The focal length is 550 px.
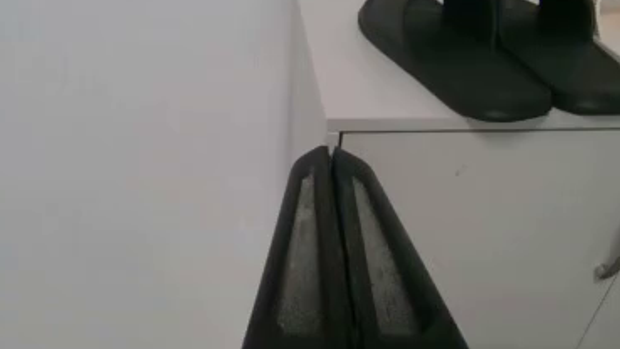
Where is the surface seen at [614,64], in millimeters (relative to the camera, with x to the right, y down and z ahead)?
(178, -65, 331)

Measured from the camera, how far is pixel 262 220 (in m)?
0.61

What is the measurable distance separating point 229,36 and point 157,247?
0.26 meters

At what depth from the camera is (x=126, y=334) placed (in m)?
0.70

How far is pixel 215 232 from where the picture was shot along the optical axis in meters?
0.61

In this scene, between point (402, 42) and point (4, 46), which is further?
point (4, 46)

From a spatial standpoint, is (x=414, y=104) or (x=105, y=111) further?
(x=105, y=111)

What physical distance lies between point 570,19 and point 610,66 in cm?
6.0

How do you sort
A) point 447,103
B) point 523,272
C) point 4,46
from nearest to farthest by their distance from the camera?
point 447,103 → point 523,272 → point 4,46

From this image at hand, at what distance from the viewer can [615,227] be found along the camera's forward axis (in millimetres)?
357

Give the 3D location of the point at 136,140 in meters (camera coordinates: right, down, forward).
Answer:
(-0.175, -0.035, 0.540)

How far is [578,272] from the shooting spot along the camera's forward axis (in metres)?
0.38

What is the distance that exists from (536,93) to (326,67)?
11.8 centimetres

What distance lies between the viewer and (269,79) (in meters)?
0.52

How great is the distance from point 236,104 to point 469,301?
28.1 cm

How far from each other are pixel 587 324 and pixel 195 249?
15.79 inches

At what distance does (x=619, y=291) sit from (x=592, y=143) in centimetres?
14.5

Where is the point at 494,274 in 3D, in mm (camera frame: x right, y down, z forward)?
(122, 67, 370)

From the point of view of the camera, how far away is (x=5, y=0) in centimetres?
45.2

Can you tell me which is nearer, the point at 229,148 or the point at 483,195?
the point at 483,195

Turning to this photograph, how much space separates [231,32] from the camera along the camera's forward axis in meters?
0.49

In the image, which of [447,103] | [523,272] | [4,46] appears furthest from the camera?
[4,46]

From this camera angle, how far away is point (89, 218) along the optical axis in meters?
0.59
